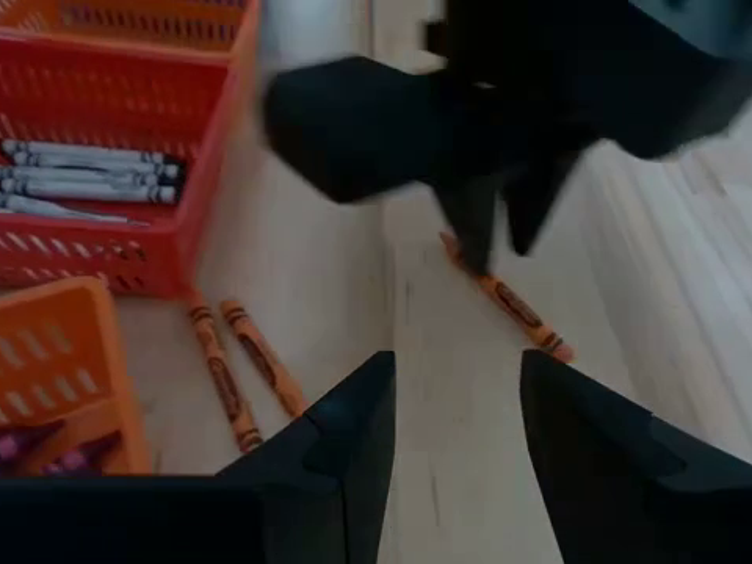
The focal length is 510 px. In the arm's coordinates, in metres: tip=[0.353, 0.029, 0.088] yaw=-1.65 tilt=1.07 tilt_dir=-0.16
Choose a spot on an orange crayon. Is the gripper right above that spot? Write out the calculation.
Orange crayon: pixel (237, 406)
Going straight down, the gripper lands at: (394, 511)
Offset right in the image ≈ -0.063 m
Offset up in the image ≈ 0.033 m
Image right, in the arm's axes = (cos(yaw), sin(yaw)) = (cos(-1.65), sin(-1.65)) = (-0.079, -0.997)
Image up, in the arm's axes = (-sin(yaw), cos(yaw)) = (0.997, -0.079)
Move = offset right · image right + offset up · image up = -0.063 · (-0.079, -0.997) + 0.033 · (0.997, -0.079) = (0.038, 0.060) m
Goal = tip + move = (0.353, 0.029) + (0.038, 0.060) = (0.391, 0.089) m
Length of the move = √(0.038² + 0.060²) = 0.071 m
Lined up (within 0.02 m)? 0.071 ≥ 0.02, so no
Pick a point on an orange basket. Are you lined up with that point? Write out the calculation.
Orange basket: pixel (14, 361)
Going straight down, the gripper lands at: (394, 511)
Offset right in the image ≈ -0.130 m
Offset up in the image ≈ 0.030 m
Image right, in the arm's axes = (cos(yaw), sin(yaw)) = (cos(-1.65), sin(-1.65)) = (-0.079, -0.997)
Image up, in the arm's axes = (-sin(yaw), cos(yaw)) = (0.997, -0.079)
Move = offset right · image right + offset up · image up = -0.130 · (-0.079, -0.997) + 0.030 · (0.997, -0.079) = (0.040, 0.127) m
Goal = tip + move = (0.353, 0.029) + (0.040, 0.127) = (0.393, 0.156) m
Length of the move = √(0.040² + 0.127²) = 0.133 m
Lined up (within 0.02 m)? 0.133 ≥ 0.02, so no
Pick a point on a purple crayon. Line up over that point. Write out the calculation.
Purple crayon: pixel (80, 459)
Going straight down, the gripper lands at: (394, 511)
Offset right in the image ≈ -0.110 m
Offset up in the image ≈ 0.009 m
Image right, in the arm's axes = (cos(yaw), sin(yaw)) = (cos(-1.65), sin(-1.65)) = (-0.079, -0.997)
Image up, in the arm's axes = (-sin(yaw), cos(yaw)) = (0.997, -0.079)
Move = offset right · image right + offset up · image up = -0.110 · (-0.079, -0.997) + 0.009 · (0.997, -0.079) = (0.018, 0.109) m
Goal = tip + move = (0.353, 0.029) + (0.018, 0.109) = (0.371, 0.138) m
Length of the move = √(0.018² + 0.109²) = 0.110 m
Lined up already (within 0.02 m)? 0.110 ≥ 0.02, so no
